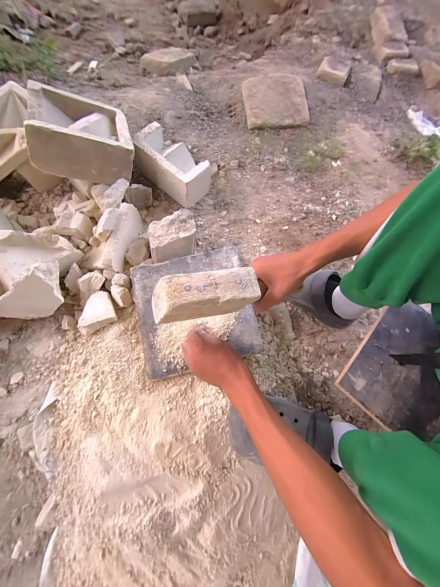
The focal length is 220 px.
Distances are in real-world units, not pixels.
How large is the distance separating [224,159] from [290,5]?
102.9 cm

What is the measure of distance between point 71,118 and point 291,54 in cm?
94.2

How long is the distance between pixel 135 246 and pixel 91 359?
27.1cm

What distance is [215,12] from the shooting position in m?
1.170

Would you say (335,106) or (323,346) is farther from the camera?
(335,106)

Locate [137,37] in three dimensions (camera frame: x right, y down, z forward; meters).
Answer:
(-0.420, -1.306, 1.130)

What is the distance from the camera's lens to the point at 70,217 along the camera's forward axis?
0.512m

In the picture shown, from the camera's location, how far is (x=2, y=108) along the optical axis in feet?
1.809

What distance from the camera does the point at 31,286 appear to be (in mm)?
438

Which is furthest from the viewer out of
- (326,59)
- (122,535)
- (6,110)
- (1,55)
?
(326,59)

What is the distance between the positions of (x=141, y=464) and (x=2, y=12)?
1.845 meters

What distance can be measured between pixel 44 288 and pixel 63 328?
10.3 cm

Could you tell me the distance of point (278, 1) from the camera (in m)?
1.024

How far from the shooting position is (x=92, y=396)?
1.366ft

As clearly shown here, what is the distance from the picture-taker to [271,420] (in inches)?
11.38

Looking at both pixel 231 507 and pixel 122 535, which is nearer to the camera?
pixel 122 535

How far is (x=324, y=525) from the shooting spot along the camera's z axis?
0.678 feet

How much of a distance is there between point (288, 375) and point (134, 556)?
39.8 cm

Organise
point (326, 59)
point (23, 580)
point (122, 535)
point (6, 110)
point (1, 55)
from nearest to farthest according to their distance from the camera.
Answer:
1. point (122, 535)
2. point (23, 580)
3. point (6, 110)
4. point (1, 55)
5. point (326, 59)

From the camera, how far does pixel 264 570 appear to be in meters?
0.390

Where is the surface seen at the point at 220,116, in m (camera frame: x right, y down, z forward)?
(0.002, -0.595, 0.744)

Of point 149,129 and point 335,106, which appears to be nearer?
point 149,129

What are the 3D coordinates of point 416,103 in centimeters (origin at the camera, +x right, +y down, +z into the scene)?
(73.5, -71.0, 83.0)
